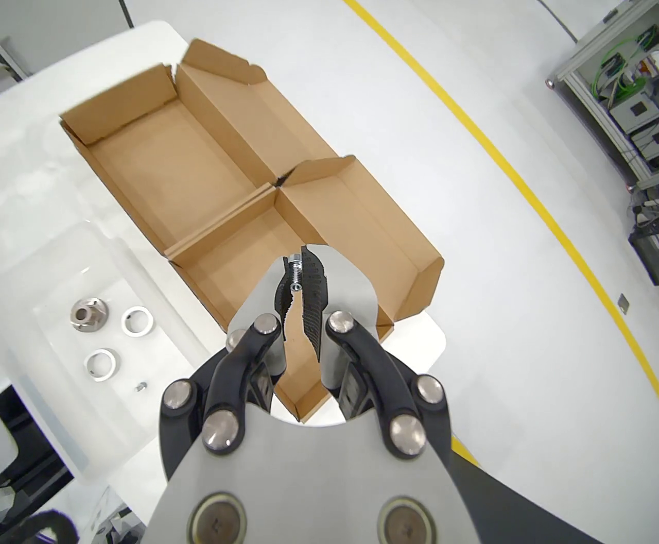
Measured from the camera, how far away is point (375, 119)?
1.502 meters

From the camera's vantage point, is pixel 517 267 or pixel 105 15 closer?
pixel 105 15

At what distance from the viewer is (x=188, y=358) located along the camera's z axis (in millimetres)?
407

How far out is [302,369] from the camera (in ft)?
1.437

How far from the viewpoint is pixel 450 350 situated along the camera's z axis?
1.247 meters

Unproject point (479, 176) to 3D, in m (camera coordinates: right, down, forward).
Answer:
(1.056, -0.563, 1.563)

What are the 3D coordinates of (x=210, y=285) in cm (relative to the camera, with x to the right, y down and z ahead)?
(-19.1, 4.1, 43.8)

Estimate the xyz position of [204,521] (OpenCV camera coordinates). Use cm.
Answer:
(-2.1, 4.9, 4.4)

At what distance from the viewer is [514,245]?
58.60 inches

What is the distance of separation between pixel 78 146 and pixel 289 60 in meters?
1.528

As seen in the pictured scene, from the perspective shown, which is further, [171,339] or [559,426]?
[559,426]

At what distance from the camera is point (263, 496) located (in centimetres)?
4.8

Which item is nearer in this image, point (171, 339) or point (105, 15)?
point (171, 339)

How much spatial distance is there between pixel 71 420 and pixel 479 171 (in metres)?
2.067

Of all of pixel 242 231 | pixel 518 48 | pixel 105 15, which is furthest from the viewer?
pixel 518 48

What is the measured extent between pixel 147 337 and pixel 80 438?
179mm

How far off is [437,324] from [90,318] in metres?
1.342

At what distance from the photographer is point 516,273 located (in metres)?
1.442

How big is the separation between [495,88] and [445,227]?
4.546 feet

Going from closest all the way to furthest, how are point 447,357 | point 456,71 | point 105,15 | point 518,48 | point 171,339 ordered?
point 171,339, point 105,15, point 447,357, point 456,71, point 518,48

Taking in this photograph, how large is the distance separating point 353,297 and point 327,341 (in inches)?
0.83

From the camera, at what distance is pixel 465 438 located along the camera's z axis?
1156mm

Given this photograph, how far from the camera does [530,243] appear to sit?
59.89 inches
